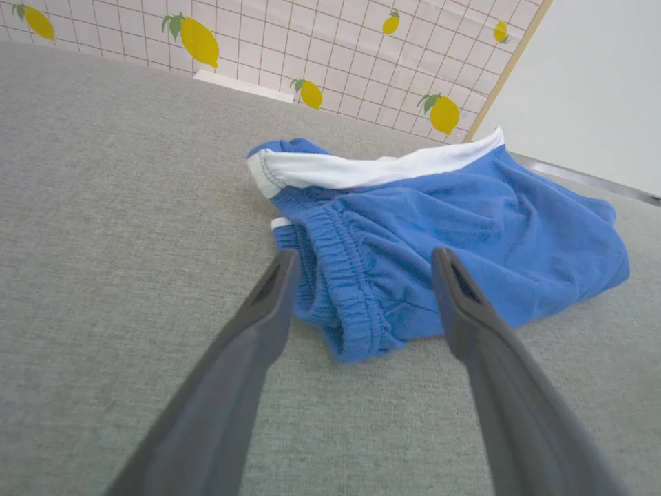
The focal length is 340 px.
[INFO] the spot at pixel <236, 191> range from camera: 21 centimeters
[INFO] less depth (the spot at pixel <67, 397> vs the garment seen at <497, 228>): the spot at pixel <67, 397>
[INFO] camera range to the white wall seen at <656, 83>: 88 centimeters
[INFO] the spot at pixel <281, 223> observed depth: 18 centimeters
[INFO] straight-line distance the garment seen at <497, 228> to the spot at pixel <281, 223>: 13 centimeters
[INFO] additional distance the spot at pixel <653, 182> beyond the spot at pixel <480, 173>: 86 centimeters
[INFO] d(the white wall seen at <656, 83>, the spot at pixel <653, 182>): 43 centimeters
